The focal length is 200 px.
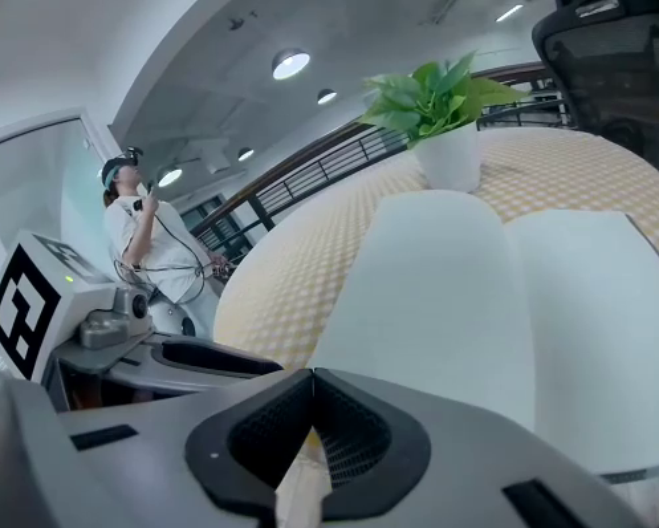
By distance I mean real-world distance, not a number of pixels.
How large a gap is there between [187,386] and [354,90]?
5.850 metres

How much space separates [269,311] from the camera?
0.268 metres

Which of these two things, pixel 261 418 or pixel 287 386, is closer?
pixel 261 418

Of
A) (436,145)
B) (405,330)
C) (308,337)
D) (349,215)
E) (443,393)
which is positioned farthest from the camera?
(349,215)

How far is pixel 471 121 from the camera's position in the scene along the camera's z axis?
0.206 metres

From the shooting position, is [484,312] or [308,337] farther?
[308,337]

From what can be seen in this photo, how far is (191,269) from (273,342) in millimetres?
974

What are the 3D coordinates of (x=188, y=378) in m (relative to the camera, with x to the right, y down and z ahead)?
(-0.074, 0.061, 0.082)

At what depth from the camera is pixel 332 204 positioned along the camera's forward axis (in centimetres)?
57.5

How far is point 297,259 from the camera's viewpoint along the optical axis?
0.371m

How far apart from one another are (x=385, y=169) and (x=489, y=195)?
48.2cm

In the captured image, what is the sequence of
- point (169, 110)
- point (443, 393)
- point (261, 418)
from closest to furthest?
1. point (261, 418)
2. point (443, 393)
3. point (169, 110)

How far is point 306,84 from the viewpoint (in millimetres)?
3512

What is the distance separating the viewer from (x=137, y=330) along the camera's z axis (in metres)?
0.095

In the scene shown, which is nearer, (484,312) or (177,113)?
(484,312)

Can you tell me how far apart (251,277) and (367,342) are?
331 mm

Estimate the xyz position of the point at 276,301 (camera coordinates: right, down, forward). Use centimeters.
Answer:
(-7.7, 5.5, 28.2)

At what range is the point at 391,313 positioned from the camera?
171 mm

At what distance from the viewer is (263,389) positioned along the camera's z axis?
0.252ft

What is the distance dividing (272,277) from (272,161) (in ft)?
18.551

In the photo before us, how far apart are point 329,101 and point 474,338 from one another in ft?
18.490

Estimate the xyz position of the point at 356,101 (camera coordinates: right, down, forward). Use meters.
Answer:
(0.722, -4.035, 4.207)

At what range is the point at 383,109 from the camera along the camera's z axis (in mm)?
225
